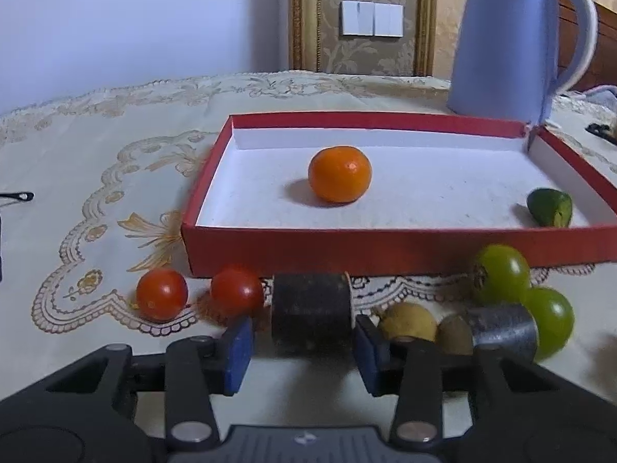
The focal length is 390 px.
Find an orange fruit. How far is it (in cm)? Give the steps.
Position in the image: (340, 173)
Opposite edges: (308, 174), (371, 174)
Size in the image = 371 - 308 = 63 px
Actual size ~ 4.4 cm
Depth = focal length * actual size / size in the image = 390 * 4.4 / 63 = 27.2 cm
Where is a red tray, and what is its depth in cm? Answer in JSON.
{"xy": [451, 185], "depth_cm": 29.5}
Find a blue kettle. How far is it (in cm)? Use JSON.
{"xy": [506, 73], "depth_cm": 40.8}
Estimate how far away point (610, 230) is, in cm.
19.3
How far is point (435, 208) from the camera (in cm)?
26.6
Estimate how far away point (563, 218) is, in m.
0.232
